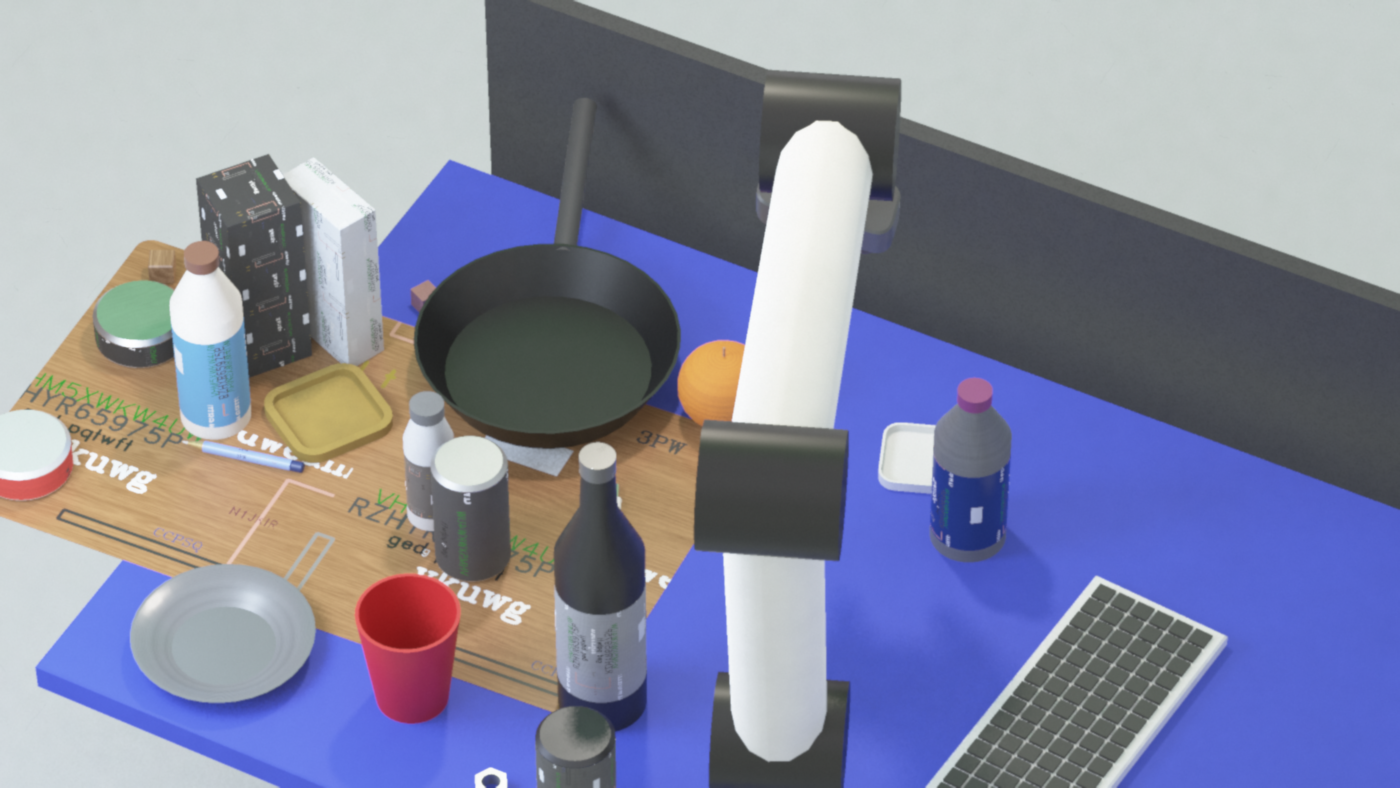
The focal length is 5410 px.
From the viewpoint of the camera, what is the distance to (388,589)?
456.5 cm

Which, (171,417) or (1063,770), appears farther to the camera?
(171,417)

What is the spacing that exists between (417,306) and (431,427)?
290 millimetres

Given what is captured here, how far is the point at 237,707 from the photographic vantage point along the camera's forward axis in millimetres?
4600

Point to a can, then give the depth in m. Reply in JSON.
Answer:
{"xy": [135, 324], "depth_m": 4.870}

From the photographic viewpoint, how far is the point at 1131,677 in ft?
15.094

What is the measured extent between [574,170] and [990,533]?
56.4 cm

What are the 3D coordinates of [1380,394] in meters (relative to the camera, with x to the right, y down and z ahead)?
(0.605, 0.000, 4.814)

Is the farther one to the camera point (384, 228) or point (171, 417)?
point (384, 228)

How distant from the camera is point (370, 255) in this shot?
15.753 ft

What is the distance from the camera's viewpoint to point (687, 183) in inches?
199.95

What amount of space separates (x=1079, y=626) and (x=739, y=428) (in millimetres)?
748

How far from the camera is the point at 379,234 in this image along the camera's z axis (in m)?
6.128

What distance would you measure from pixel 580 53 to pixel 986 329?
17.96 inches

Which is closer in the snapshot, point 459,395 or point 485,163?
point 459,395

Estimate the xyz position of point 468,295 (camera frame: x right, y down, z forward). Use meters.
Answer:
(-0.210, -0.089, 4.912)

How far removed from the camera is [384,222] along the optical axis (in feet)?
20.151

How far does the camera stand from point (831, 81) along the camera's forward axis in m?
4.305
